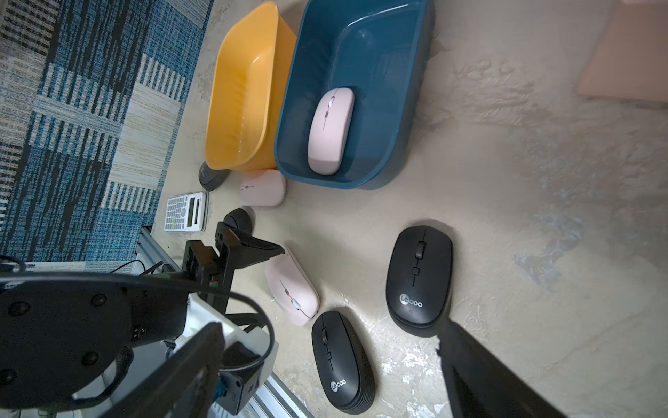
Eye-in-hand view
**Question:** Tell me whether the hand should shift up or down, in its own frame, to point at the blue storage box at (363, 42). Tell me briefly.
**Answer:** The gripper should go up.

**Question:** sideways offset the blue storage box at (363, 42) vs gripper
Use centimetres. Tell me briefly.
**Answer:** It comes to 4.3 centimetres right.

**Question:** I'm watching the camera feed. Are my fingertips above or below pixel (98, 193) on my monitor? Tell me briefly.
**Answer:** In the image, the fingertips are below pixel (98, 193).

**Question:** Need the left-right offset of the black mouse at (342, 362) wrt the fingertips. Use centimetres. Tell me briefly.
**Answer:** Looks like 1.2 centimetres right.

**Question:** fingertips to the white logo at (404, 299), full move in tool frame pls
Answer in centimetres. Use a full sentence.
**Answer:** Move the gripper 6.9 centimetres right, 8.3 centimetres down and 9.9 centimetres forward.

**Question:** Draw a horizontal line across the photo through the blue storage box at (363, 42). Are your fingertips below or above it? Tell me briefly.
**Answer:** In the photo, the fingertips are below the blue storage box at (363, 42).

